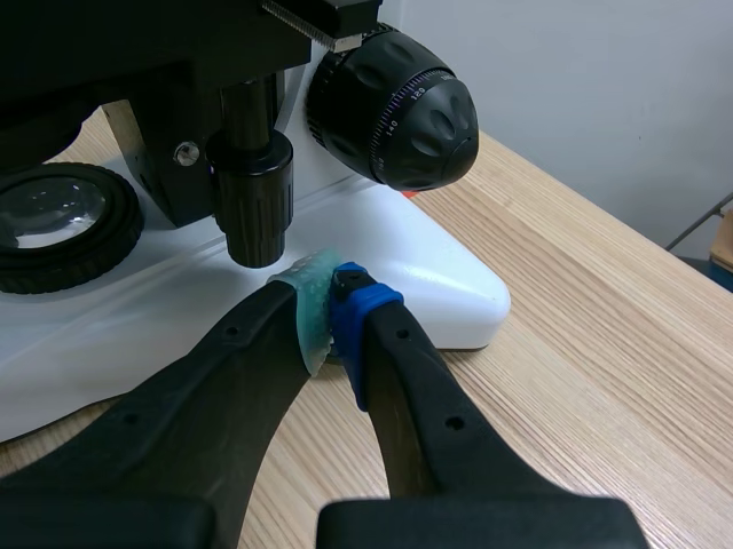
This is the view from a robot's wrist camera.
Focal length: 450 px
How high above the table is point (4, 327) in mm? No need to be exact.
68 mm.

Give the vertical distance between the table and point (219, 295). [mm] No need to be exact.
60 mm.

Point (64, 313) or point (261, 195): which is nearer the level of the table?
Point (64, 313).

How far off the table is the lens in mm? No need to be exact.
218 mm.

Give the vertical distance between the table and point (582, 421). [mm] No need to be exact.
0 mm.

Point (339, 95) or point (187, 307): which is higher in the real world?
Point (339, 95).

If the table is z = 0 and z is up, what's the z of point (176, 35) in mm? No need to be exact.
174 mm.

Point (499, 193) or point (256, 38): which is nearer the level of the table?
Point (499, 193).

